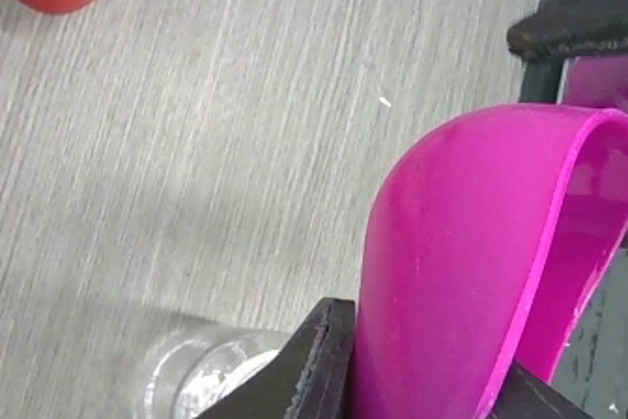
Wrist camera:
The purple scoop near (498,225) — depth (centimetres)? Tell me briefly. Answer: About 11.1cm.
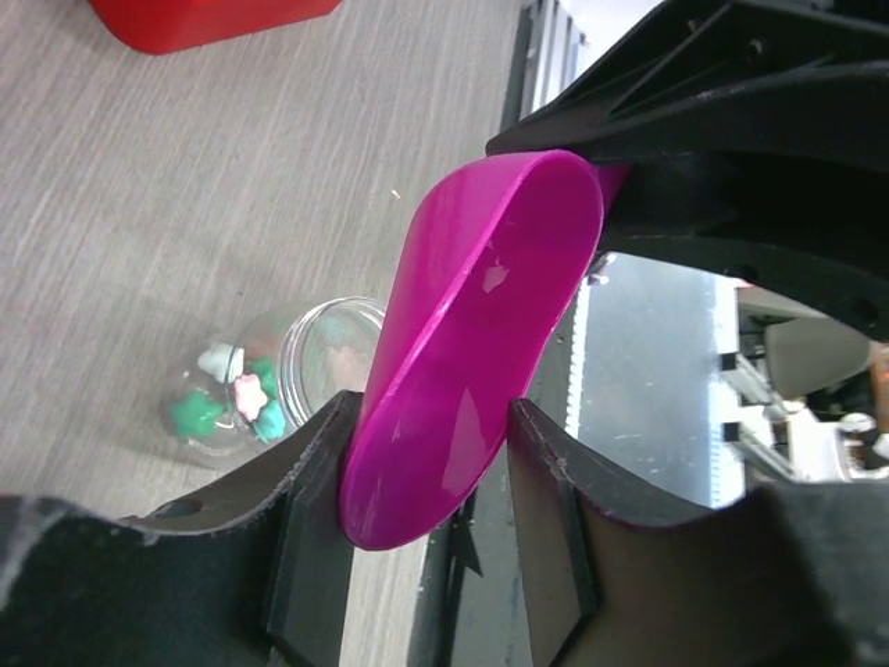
The purple scoop near (486,330) — depth (centimetres)? Tell me briefly. Answer: About 16.6cm.
